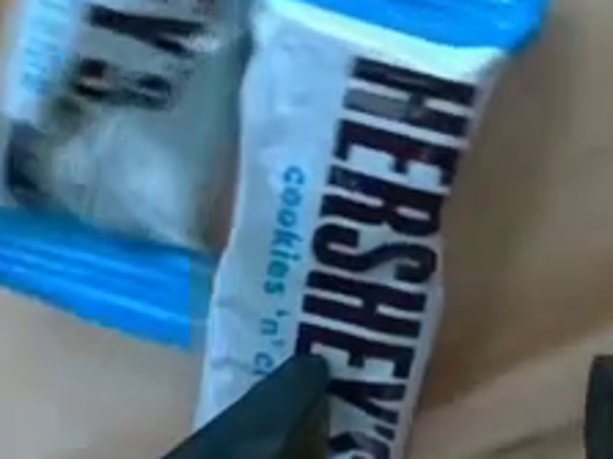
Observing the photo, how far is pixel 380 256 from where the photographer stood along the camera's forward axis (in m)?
0.102

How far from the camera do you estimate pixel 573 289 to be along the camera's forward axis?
0.107 metres

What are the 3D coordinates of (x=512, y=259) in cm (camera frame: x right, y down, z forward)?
(2.6, 0.4, 10.9)

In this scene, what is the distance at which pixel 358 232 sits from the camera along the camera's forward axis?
0.332 feet

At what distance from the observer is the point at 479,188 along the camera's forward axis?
4.24 inches

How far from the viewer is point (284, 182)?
101 millimetres

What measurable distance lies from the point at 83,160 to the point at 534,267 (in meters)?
0.056

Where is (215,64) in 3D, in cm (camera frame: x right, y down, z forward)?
(-1.0, -1.9, 10.4)

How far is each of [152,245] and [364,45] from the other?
3.7cm

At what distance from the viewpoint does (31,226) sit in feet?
0.375

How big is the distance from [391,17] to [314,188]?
0.020 meters

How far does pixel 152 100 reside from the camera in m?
0.106

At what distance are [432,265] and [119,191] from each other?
0.039m

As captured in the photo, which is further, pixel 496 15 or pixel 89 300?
pixel 89 300

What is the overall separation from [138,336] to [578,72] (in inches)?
2.49

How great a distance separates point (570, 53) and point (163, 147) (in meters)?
0.049

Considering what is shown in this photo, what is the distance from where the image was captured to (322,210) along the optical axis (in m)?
0.101

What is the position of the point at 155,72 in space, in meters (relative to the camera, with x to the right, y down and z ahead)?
(-0.017, -0.018, 0.105)

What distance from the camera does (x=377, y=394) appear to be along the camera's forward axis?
107mm
